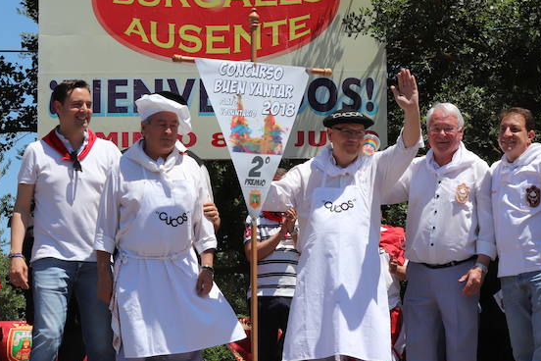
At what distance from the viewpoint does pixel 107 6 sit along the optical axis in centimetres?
1175

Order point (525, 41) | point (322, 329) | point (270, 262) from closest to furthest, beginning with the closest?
point (322, 329)
point (270, 262)
point (525, 41)

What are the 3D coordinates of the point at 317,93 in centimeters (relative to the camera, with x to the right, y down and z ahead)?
(43, -80, 1140)

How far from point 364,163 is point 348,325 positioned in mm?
930

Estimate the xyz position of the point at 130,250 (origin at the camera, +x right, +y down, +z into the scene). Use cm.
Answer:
(-76, 38, 677)

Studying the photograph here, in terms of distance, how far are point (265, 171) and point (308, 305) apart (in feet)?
2.56

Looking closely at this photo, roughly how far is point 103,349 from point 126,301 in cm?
53

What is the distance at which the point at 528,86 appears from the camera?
445 inches

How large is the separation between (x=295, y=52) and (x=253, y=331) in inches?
206

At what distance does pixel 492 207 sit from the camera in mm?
6982

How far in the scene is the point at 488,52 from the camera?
11.4 meters

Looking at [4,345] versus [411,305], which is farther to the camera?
[4,345]

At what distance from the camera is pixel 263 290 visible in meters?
8.71

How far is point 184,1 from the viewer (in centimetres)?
1174

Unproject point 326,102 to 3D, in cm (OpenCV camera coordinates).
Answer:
(52, -71, 1134)

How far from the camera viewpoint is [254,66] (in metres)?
6.87

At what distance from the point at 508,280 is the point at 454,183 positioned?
630mm

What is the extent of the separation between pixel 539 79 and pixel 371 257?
498 cm

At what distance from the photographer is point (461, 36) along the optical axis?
11601 mm

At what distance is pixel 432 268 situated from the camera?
691cm

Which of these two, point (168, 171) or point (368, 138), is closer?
point (168, 171)

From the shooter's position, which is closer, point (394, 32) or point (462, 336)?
point (462, 336)

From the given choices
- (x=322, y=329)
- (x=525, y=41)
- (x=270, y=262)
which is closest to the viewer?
(x=322, y=329)
